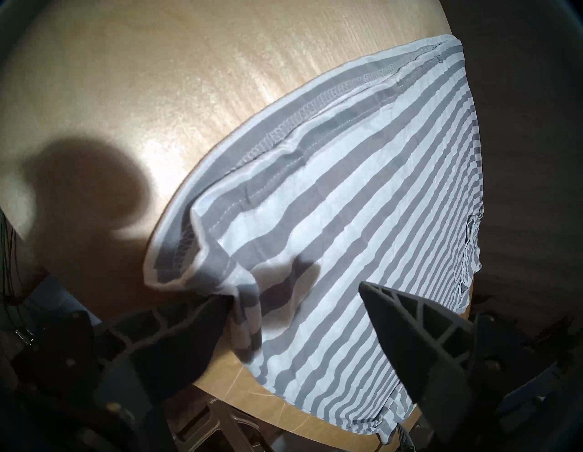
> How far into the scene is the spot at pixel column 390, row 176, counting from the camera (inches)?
7.5in.
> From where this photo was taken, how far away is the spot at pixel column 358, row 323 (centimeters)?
It's 19.4cm away.
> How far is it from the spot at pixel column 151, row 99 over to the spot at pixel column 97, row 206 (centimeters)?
Around 4.6cm, point to point.
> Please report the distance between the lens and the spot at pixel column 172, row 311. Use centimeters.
About 7.8cm from the camera.
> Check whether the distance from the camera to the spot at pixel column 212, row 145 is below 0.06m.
No
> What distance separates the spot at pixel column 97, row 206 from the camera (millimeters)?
It's about 73mm away.
